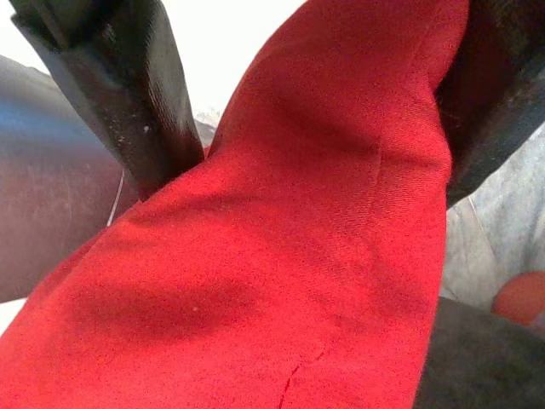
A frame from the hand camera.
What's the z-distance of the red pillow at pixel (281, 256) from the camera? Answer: 6.0 cm
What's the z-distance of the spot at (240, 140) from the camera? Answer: 6.6 cm
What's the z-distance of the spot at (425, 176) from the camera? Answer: 6.2 cm
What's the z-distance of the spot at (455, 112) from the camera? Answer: 6.3 cm
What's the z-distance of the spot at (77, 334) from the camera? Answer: 5.9 cm
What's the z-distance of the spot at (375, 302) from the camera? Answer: 6.2 cm
